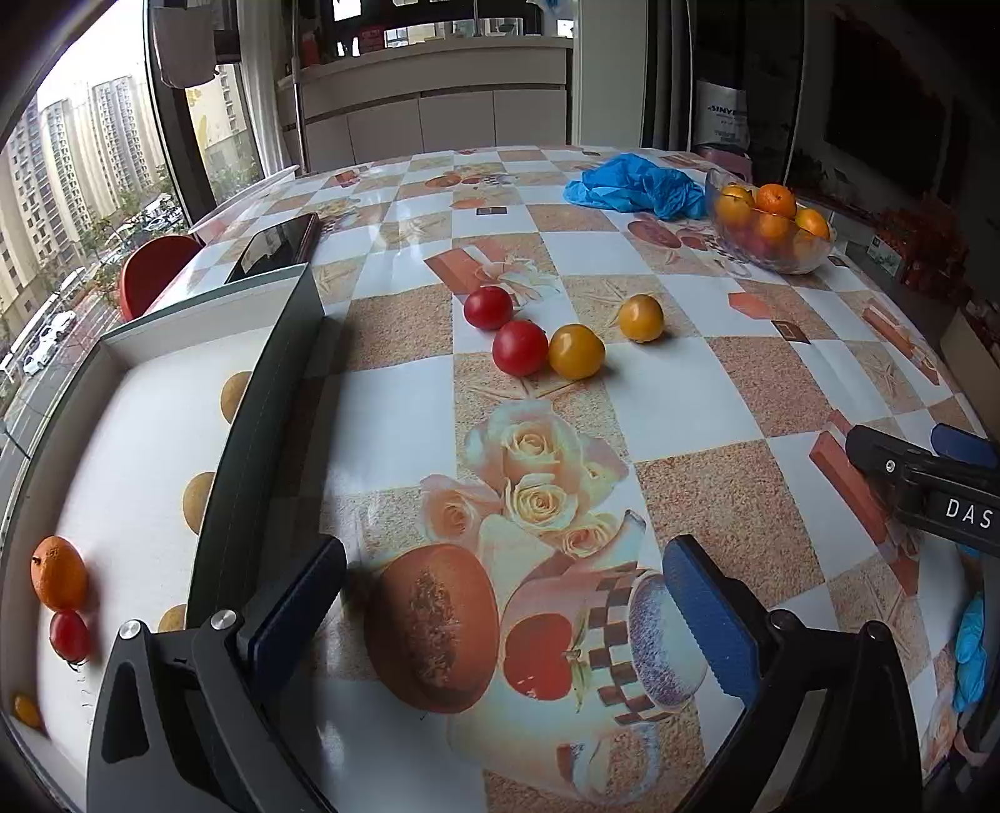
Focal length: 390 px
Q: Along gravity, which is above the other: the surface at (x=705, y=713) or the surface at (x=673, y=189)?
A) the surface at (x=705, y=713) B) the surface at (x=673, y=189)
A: B)
